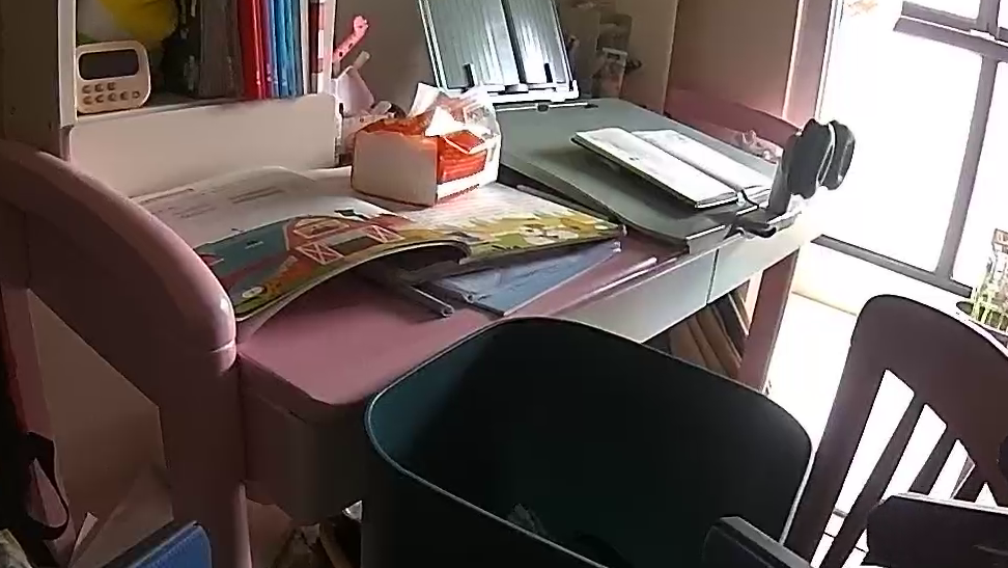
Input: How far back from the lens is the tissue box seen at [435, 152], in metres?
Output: Its depth is about 0.645 metres.
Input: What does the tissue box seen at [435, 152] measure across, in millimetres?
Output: The tissue box seen at [435, 152]: about 137 millimetres.
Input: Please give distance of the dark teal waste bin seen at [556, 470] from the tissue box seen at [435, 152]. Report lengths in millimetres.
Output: 286 millimetres
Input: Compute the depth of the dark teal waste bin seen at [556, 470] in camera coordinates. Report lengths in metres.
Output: It's about 0.545 metres away.
